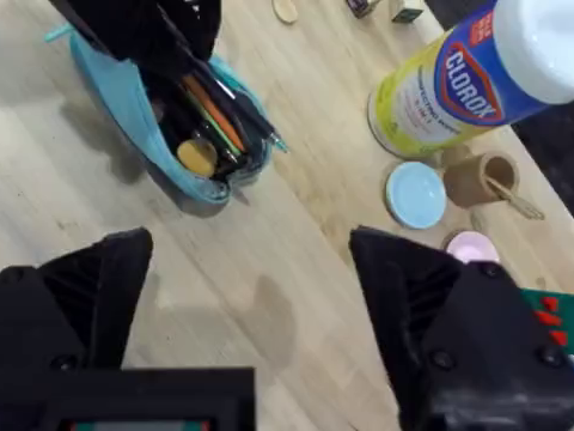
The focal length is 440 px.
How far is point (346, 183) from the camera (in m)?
0.504
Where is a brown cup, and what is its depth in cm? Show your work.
Location: (470, 190)
Endpoints: (475, 155), (487, 202)
Span in the image = √((487 - 475)² + (202 - 155)²) = 49 px
True span ≈ 5.5 cm
Depth = focal length × true span / span in the image = 440 × 5.5 / 49 = 49.4 cm
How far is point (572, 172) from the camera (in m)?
1.833
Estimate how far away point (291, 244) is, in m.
0.474
